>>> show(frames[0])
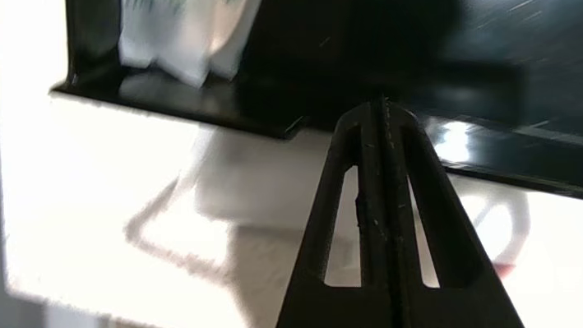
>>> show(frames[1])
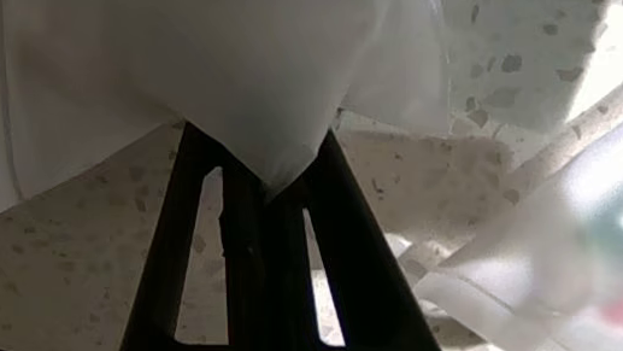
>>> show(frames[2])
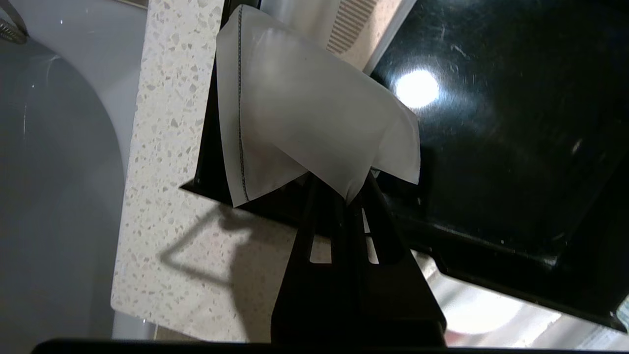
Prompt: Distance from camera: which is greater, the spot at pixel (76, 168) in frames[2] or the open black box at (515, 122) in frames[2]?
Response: the spot at pixel (76, 168) in frames[2]

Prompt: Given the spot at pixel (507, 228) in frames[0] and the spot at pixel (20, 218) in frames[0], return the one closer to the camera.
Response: the spot at pixel (507, 228) in frames[0]

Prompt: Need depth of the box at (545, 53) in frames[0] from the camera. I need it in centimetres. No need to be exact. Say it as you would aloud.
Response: eighteen centimetres

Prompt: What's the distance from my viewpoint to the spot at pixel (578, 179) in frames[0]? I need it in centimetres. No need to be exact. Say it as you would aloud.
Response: eighteen centimetres

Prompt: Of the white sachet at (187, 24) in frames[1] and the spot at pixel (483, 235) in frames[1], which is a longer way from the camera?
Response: the spot at pixel (483, 235) in frames[1]

